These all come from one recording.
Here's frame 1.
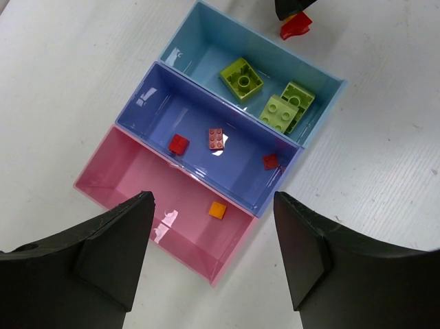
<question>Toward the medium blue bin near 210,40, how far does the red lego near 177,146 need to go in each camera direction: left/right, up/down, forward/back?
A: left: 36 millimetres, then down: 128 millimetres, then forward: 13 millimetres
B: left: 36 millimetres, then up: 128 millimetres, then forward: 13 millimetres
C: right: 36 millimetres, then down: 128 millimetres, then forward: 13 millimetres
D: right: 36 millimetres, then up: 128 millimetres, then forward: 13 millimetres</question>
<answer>D</answer>
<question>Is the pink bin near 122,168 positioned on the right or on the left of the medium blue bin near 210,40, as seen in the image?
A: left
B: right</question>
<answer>A</answer>
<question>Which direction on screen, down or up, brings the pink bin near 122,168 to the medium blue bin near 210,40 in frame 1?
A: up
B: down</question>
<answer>A</answer>
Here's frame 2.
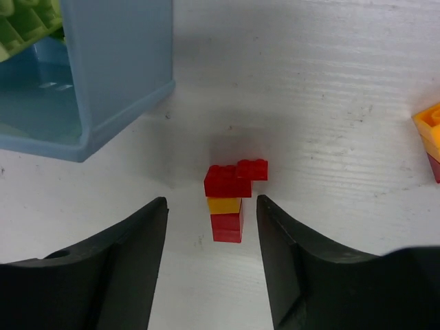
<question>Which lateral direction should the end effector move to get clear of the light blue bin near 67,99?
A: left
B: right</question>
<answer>B</answer>
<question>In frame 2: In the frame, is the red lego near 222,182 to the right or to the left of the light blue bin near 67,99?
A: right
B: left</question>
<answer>A</answer>
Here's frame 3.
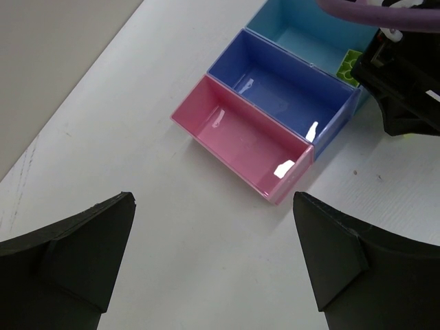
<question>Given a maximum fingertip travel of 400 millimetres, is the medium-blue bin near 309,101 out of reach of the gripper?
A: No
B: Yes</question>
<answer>A</answer>
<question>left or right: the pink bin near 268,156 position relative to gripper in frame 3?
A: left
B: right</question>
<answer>B</answer>
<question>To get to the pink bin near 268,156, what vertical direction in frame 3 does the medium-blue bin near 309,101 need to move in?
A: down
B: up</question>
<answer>A</answer>
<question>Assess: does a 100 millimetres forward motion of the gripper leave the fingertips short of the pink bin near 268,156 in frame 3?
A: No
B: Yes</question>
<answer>B</answer>
